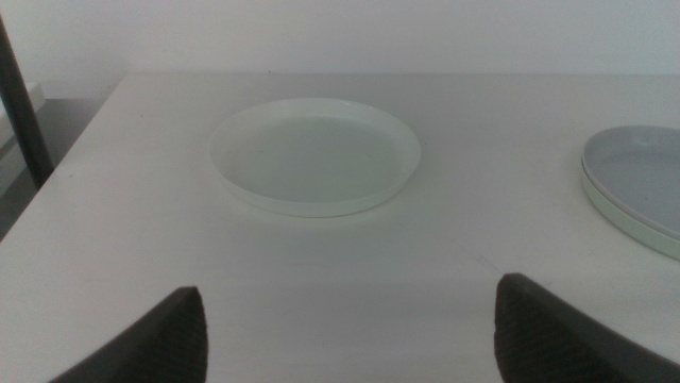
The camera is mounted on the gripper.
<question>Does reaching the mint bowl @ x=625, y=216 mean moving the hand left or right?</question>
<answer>right</answer>
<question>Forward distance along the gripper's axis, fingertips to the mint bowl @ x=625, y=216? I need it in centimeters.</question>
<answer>22.9 cm</answer>
